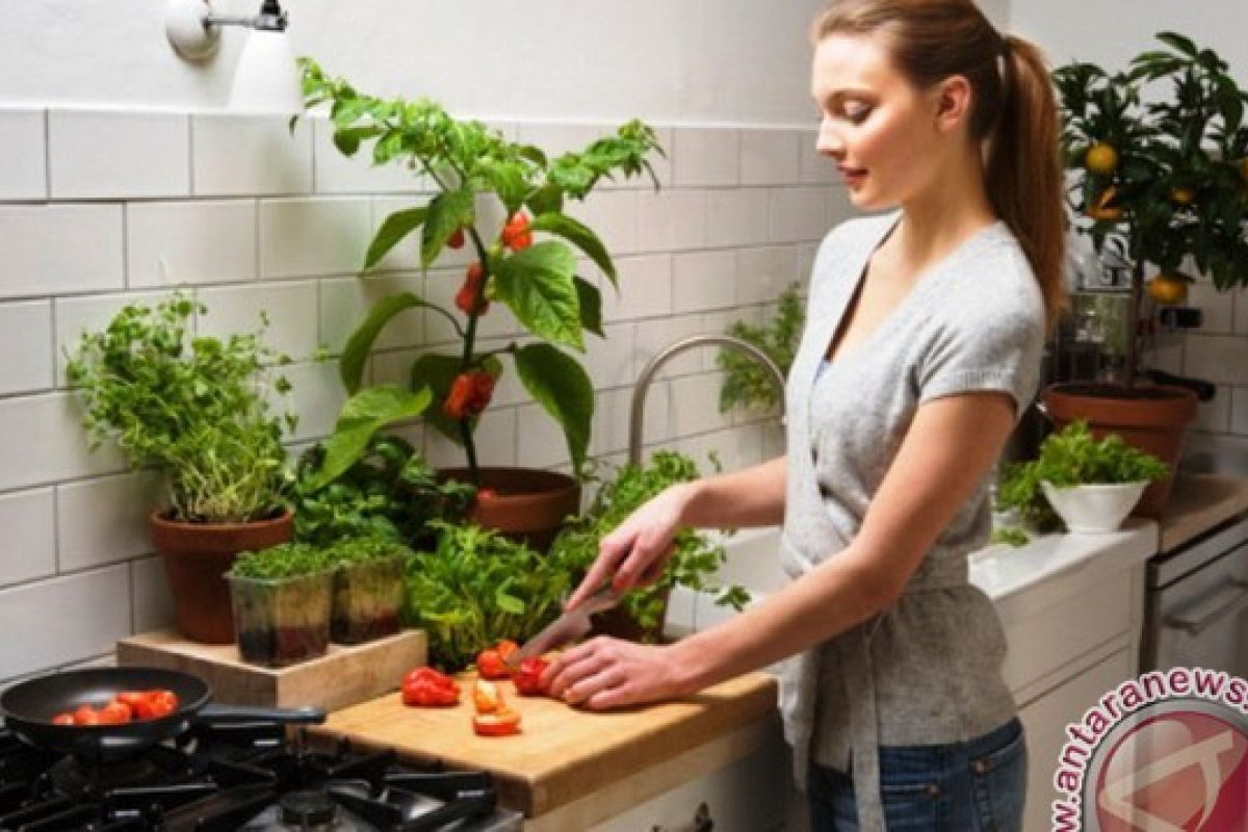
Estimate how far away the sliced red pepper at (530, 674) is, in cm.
215.4
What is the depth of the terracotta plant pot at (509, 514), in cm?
242.0
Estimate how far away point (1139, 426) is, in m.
3.410
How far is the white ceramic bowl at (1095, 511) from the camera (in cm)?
317.6
